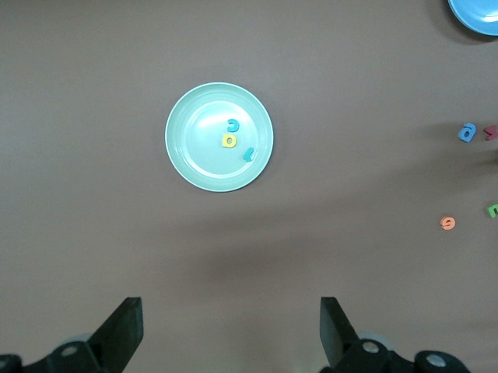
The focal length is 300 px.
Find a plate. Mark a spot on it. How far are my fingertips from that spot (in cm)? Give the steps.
Where the fingertips would meet: pixel (232, 303), depth ≈ 16.4 cm
Plate: pixel (219, 134), depth ≈ 56.6 cm
Ahead = object depth - fingertip depth = 56.6 - 16.4 = 40.2 cm
Right of the fingertips ≈ -5.0 cm
Down from the fingertips ≈ -16.7 cm
Total distance = sqrt(ahead^2 + right^2 + down^2) = sqrt(40.2^2 + (-5.0)^2 + (-16.7)^2) = 43.8 cm
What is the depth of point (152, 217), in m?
0.594
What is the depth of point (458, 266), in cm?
61.4
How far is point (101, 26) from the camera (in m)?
0.541
